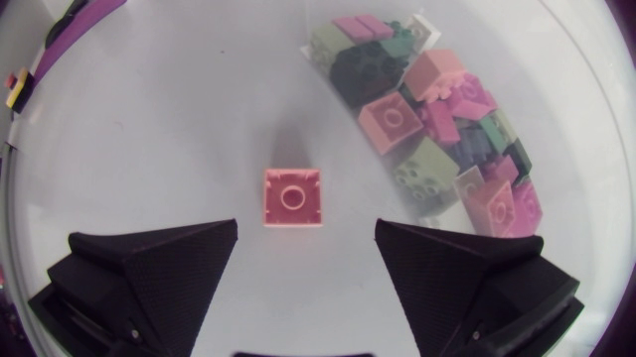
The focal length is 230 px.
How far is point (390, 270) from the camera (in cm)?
8.4
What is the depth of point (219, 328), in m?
0.110
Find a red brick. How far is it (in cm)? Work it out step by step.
Pixel: (292, 197)
Edges: (263, 197), (320, 197)
Size in the image = 320 - 263 = 57 px
True size: about 3.1 cm
Depth = focal length * true size / size in the image = 230 * 3.1 / 57 = 12.5 cm
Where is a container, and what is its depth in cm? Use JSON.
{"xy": [229, 109], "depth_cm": 16.0}
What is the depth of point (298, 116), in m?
0.161
